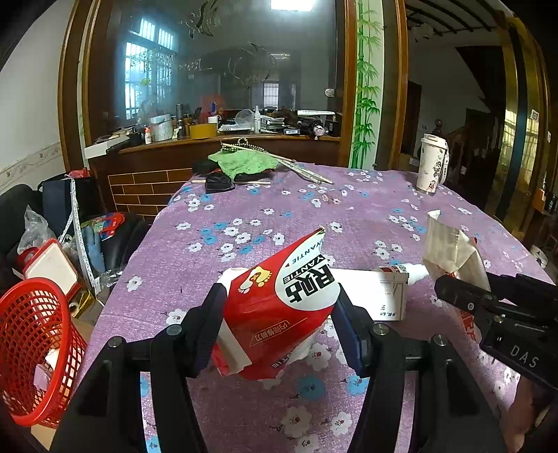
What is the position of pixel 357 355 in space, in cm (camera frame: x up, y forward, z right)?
(-4.6, 6.6, 3.0)

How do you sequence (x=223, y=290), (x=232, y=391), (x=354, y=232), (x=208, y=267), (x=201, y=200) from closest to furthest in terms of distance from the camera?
1. (x=223, y=290)
2. (x=232, y=391)
3. (x=208, y=267)
4. (x=354, y=232)
5. (x=201, y=200)

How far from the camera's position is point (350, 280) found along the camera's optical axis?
194 millimetres

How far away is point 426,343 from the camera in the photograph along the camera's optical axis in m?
0.063

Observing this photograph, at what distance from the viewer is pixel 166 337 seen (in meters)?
0.068

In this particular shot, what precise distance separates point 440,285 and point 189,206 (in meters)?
0.401

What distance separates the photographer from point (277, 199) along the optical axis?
43.4 cm

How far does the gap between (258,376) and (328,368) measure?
0.257 ft

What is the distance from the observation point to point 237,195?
44.0 centimetres

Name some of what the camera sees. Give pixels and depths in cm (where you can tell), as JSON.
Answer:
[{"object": "purple floral tablecloth", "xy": [366, 209], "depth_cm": 41.6}, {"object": "white lidded tumbler", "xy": [432, 163], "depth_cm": 49.6}, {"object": "red mesh wastebasket", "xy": [31, 348]}, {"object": "green cloth", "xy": [244, 161], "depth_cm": 49.8}, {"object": "crumpled red-and-white foot-patch packet", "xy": [279, 307], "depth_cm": 9.7}, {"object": "cluttered wooden counter", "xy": [174, 152], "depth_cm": 72.3}]

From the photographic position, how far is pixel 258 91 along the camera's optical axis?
2.568 feet

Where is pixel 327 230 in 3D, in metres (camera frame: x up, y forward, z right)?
(0.002, 0.337, 0.080)

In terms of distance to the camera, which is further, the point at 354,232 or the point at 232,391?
the point at 354,232

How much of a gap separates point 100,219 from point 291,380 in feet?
3.450

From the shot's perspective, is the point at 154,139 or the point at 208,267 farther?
the point at 154,139

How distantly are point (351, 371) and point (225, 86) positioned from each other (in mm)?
1013

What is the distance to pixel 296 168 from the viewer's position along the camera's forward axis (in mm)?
558

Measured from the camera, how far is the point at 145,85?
2.353ft
